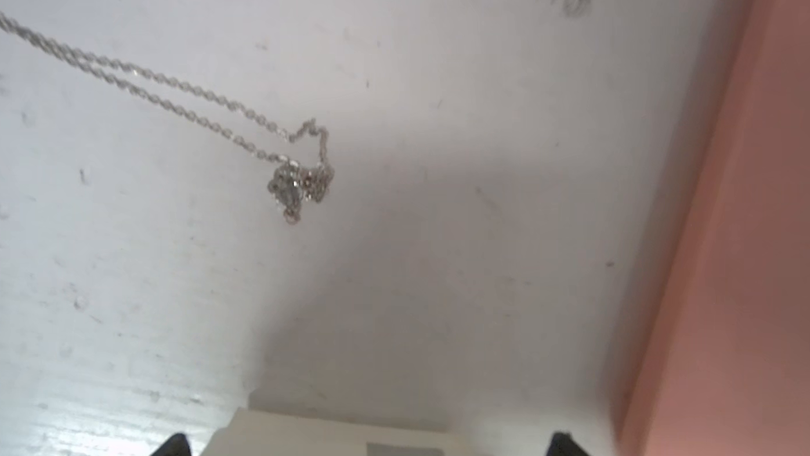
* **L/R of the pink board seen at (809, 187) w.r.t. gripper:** right
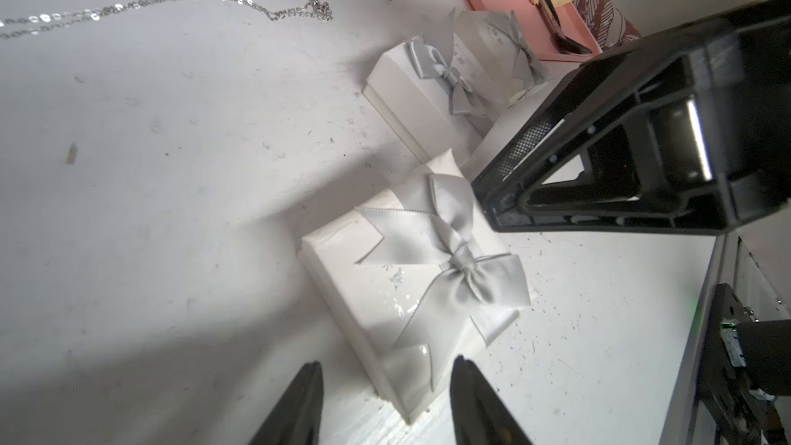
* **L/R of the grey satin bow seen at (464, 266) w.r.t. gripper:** right
